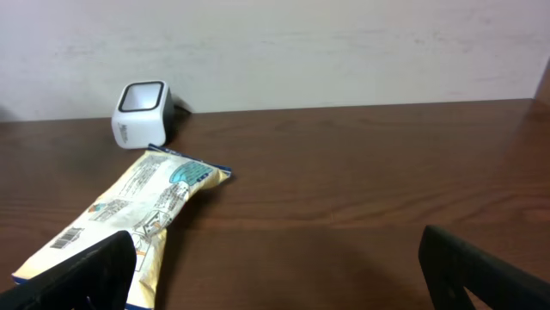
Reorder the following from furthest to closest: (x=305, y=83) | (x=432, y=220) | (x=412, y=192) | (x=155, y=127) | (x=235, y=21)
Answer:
(x=305, y=83), (x=235, y=21), (x=155, y=127), (x=412, y=192), (x=432, y=220)

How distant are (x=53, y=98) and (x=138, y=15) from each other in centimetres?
28.2

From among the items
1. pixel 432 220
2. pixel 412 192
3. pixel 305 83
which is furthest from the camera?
pixel 305 83

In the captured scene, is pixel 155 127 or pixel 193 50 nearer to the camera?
pixel 155 127

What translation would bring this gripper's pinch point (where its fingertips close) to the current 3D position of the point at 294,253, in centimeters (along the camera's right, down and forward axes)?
(2.3, 6.9, 19.5)

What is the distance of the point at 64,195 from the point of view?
396 millimetres

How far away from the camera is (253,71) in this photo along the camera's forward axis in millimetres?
579

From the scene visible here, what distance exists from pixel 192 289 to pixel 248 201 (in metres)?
0.130

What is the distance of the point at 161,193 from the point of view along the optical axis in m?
0.307

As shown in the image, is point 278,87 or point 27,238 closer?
point 27,238

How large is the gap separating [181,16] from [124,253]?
0.541 metres

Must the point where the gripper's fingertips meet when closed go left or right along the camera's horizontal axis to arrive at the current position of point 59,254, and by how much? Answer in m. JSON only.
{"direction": "left", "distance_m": 0.184}

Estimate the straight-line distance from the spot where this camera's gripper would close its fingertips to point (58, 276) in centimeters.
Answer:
5.9

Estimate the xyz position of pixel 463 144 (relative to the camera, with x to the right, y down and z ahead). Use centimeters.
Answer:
(31.4, -1.6, 45.4)

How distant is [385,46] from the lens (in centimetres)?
55.3

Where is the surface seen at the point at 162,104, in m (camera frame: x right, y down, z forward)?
(-0.195, -0.088, 0.496)

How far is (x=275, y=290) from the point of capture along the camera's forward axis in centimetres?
25.5

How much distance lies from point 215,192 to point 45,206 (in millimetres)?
232

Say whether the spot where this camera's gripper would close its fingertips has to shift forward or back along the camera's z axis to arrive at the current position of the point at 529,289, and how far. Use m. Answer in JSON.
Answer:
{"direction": "back", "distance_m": 0.038}

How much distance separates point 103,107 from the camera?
619 mm

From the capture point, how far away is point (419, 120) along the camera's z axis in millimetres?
537

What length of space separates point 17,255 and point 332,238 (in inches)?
13.74

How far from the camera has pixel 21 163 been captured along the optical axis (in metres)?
0.480

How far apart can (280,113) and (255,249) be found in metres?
0.360

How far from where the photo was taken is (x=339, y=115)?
572 millimetres

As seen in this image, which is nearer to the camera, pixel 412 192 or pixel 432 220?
pixel 432 220

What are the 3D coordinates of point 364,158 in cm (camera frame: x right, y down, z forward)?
(14.3, 0.8, 43.3)
